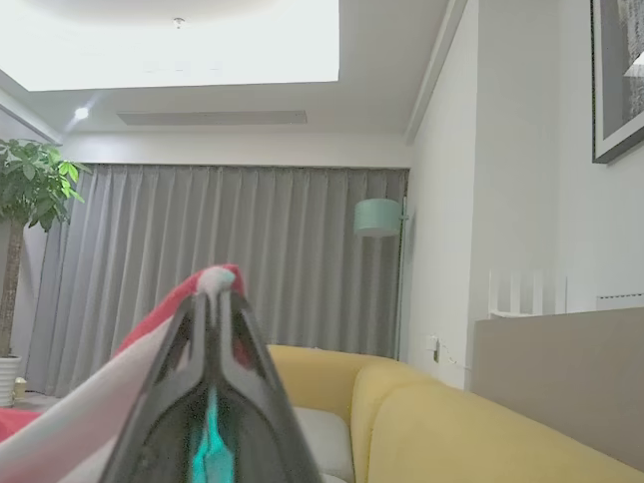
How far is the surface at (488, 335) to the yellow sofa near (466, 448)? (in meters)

1.0 m.

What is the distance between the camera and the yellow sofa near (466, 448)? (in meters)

0.7 m.

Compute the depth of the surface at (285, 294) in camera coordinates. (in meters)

3.9 m.

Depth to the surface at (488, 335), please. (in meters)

1.6 m.

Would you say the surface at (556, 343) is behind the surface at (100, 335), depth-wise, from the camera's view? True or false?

False.

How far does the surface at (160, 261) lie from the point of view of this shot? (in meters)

4.0 m.

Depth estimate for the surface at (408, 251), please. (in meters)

3.6 m.

